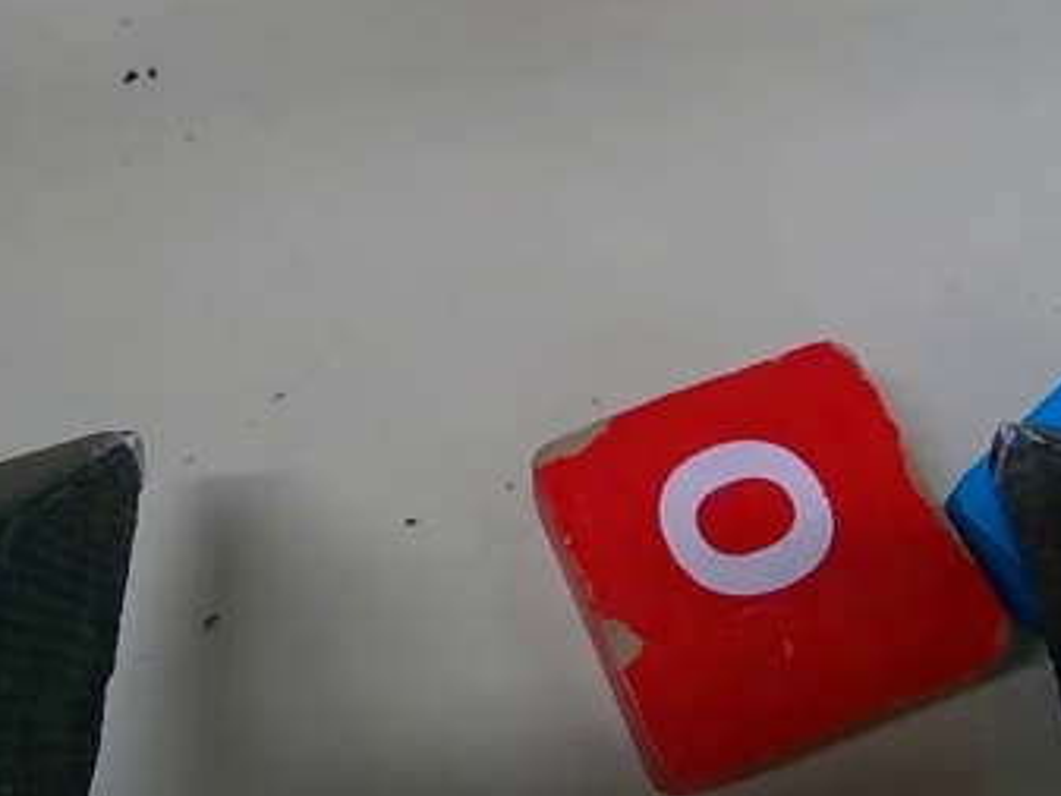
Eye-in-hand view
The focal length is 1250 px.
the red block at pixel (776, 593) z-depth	10.0 cm
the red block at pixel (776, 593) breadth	3.0 cm
